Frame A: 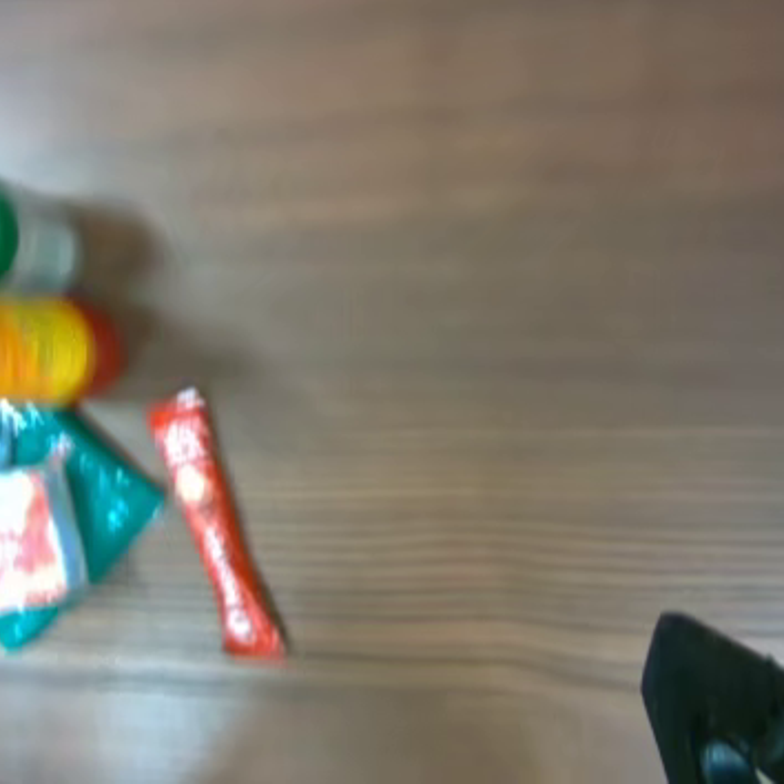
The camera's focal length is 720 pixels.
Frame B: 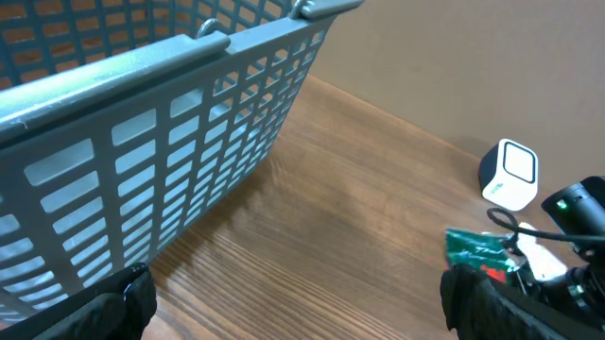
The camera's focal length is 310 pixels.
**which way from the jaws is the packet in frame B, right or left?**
right

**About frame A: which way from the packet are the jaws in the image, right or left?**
right

